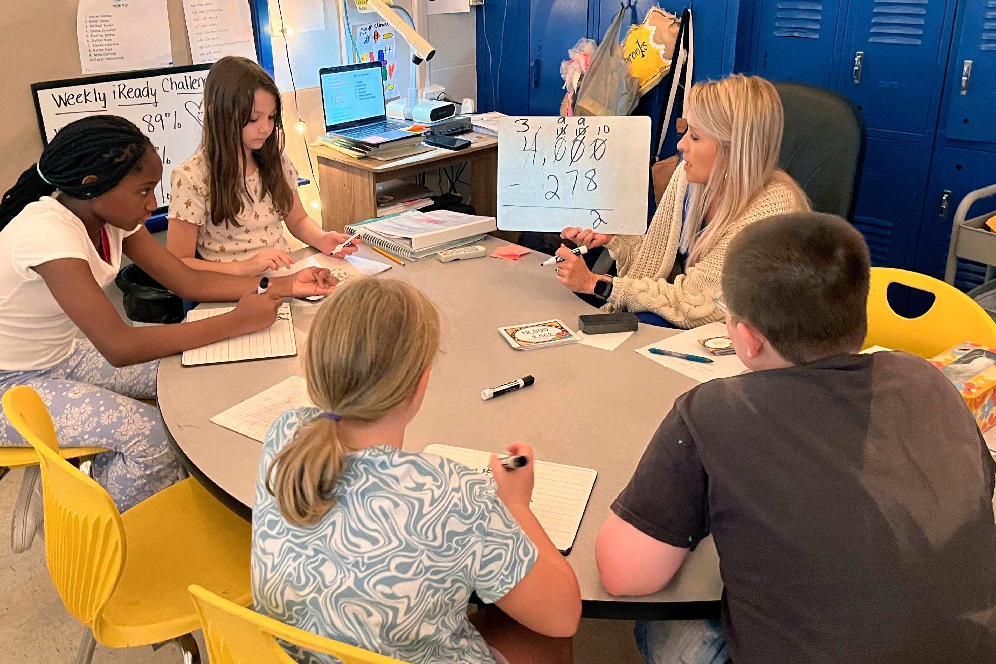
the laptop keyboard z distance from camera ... 3.67 m.
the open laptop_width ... 0.28 m.
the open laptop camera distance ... 3.64 m.
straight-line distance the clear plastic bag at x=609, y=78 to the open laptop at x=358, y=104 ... 0.74 m.
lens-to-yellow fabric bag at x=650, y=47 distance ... 3.56 m.
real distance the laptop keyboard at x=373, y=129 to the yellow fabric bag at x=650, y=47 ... 0.84 m.
